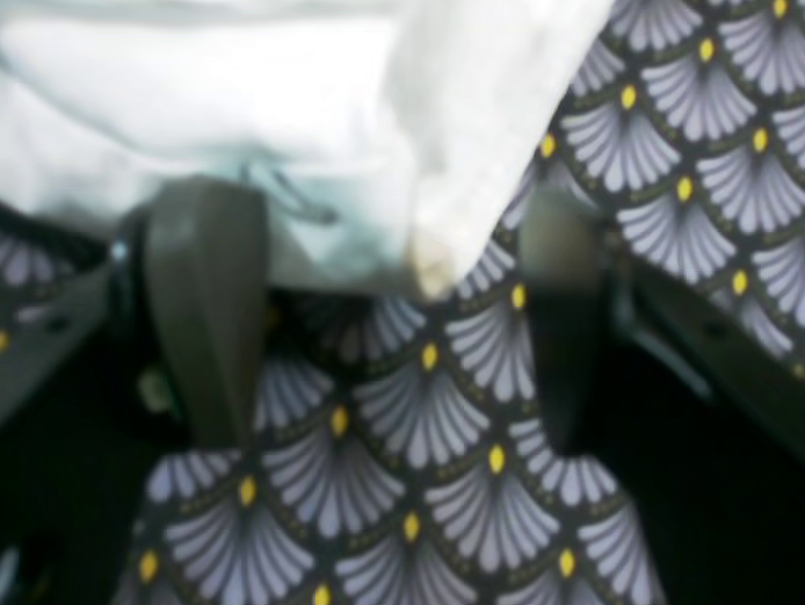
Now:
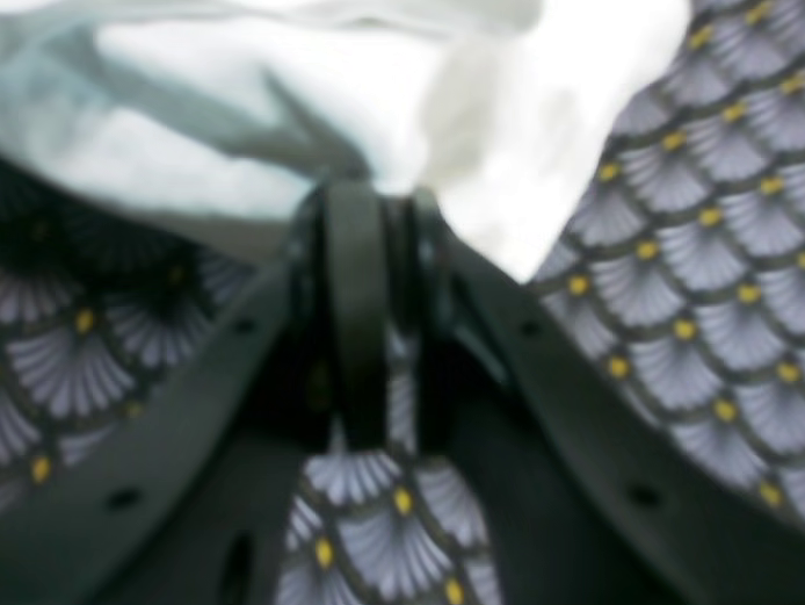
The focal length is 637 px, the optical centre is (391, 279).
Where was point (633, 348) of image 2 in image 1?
hidden
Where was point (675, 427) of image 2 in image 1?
hidden
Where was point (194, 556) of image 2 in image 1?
on the gripper
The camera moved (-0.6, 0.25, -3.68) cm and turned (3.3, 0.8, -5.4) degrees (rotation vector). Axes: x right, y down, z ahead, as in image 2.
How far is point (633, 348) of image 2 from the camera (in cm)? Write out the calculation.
In image 1: hidden, so can't triangulate
Estimated depth ~ 19.2 cm
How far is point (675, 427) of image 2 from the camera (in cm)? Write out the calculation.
In image 1: hidden, so can't triangulate
Estimated depth ~ 19.1 cm
